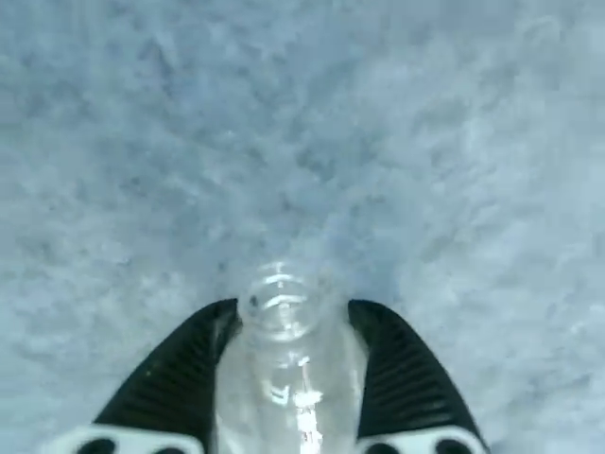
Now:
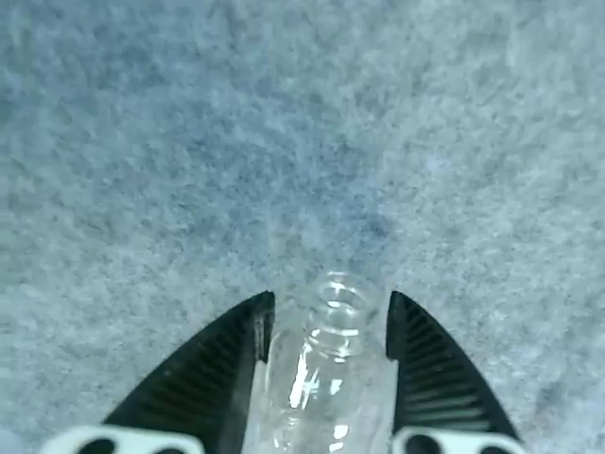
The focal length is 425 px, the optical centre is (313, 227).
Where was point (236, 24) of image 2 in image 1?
[169, 70]
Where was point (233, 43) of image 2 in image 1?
[166, 84]
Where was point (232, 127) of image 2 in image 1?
[166, 171]
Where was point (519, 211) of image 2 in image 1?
[465, 292]
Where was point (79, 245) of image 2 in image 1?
[17, 261]
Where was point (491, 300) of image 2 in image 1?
hidden
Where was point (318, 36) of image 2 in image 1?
[258, 93]
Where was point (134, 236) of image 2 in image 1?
[69, 261]
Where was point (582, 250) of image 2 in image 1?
[529, 337]
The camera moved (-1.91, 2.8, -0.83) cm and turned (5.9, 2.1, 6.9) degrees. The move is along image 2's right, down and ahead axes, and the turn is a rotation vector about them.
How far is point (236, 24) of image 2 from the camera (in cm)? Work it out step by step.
In image 1: (169, 70)
Lens distortion: small
Without the rotation = (169, 70) rotated by (-5.9, -2.1, -6.9) degrees = (141, 135)
Disparity in y = 135 − 24 = 111 px
Pixels from centre = 135 − 227 = -92 px
Depth = (focal length × move down − pixels from centre × move ahead) ÷ disparity = (425 × 2.8 − (-92) × (-0.83)) ÷ 111 = (1190 − 76.36) ÷ 111 = 1113.64 ÷ 111 = 10.0 cm
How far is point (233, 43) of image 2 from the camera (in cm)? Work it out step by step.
In image 1: (166, 84)
Lens distortion: small
Without the rotation = (166, 84) rotated by (-5.9, -2.1, -6.9) degrees = (139, 149)
Disparity in y = 149 − 43 = 106 px
Pixels from centre = 149 − 227 = -78 px
Depth = (focal length × move down − pixels from centre × move ahead) ÷ disparity = (425 × 2.8 − (-78) × (-0.83)) ÷ 106 = (1190 − 64.74) ÷ 106 = 1125.26 ÷ 106 = 10.6 cm
